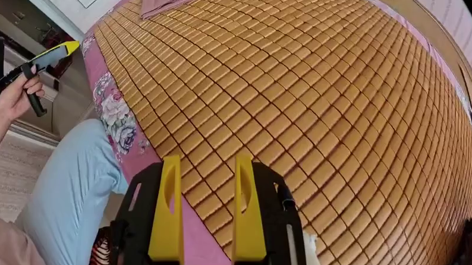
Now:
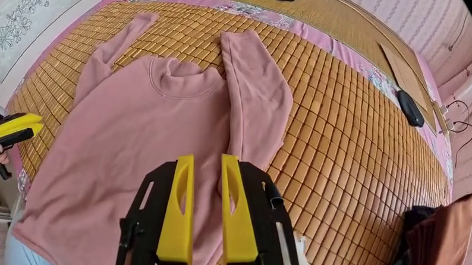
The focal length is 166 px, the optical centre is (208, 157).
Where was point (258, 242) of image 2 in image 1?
on the gripper
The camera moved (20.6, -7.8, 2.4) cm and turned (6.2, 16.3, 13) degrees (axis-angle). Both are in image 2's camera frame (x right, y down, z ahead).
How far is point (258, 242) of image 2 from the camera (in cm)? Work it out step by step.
In image 1: it moves with the camera, so can't triangulate
Estimated depth ≈ 6.2 cm
